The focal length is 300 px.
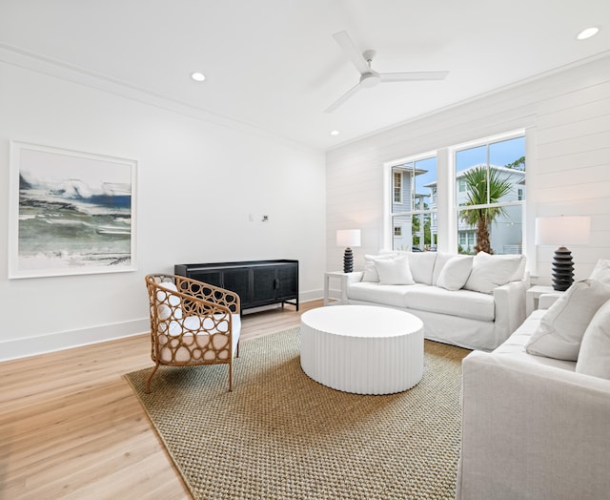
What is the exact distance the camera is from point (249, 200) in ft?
14.7

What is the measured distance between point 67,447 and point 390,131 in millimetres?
4904

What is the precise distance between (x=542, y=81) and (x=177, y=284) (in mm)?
4346

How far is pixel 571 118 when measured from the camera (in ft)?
9.98

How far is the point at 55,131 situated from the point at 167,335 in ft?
8.04

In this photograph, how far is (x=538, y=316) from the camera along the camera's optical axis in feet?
7.23

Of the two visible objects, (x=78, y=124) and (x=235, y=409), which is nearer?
(x=235, y=409)

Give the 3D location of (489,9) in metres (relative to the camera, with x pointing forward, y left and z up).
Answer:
(2.27, -1.39, 1.82)

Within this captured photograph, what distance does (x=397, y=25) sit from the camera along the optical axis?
241cm

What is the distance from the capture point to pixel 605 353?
3.36ft

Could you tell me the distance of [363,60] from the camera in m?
2.60

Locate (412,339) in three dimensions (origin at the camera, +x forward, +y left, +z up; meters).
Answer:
(2.14, -0.77, -0.64)

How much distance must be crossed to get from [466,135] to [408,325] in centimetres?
284

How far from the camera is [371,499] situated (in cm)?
123

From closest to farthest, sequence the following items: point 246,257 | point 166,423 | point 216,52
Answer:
point 166,423
point 216,52
point 246,257

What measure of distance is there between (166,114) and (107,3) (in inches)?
58.9

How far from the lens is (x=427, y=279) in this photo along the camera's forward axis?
3.85 metres

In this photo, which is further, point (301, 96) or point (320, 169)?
point (320, 169)

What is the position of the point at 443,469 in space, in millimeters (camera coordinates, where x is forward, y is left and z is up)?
(1392, -642, -1018)

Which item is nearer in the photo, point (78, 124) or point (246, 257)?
point (78, 124)

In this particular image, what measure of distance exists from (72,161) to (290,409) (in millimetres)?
3142

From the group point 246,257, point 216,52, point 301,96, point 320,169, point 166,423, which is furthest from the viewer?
point 320,169

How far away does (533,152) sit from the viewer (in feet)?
10.8
